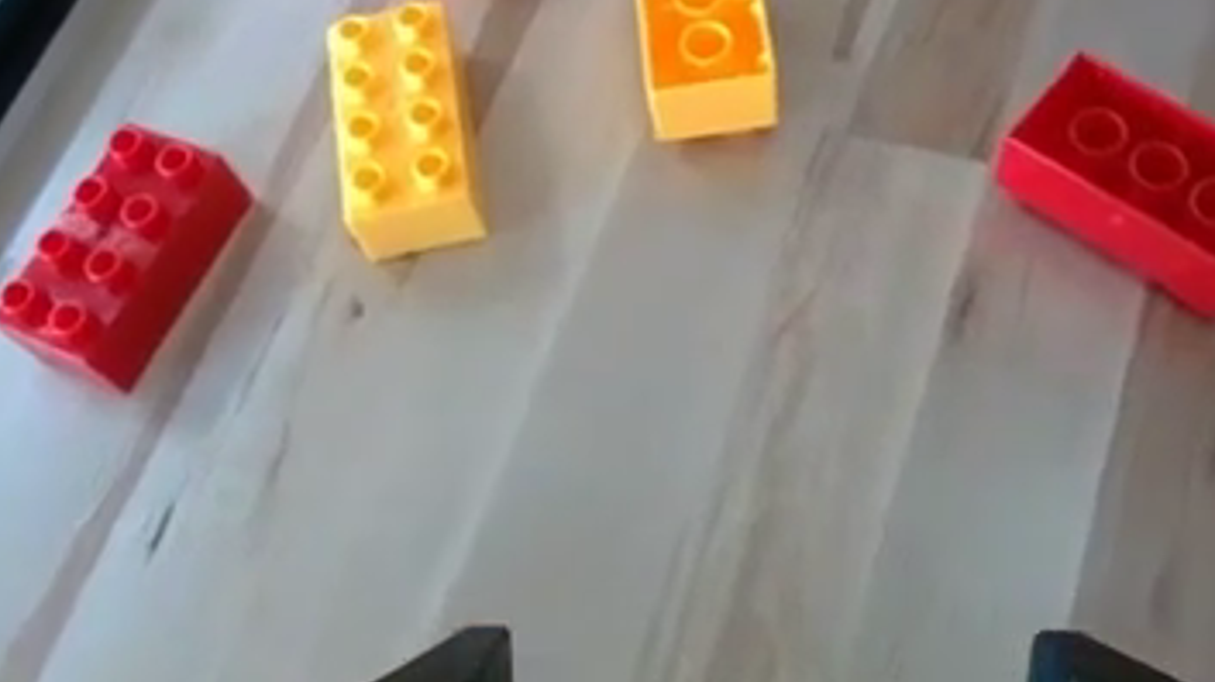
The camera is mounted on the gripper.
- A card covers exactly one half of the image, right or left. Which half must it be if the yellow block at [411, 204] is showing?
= right
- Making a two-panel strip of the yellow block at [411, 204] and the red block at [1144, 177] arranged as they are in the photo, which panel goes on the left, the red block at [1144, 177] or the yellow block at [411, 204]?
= the yellow block
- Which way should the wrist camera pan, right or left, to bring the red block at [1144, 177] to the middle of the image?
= right
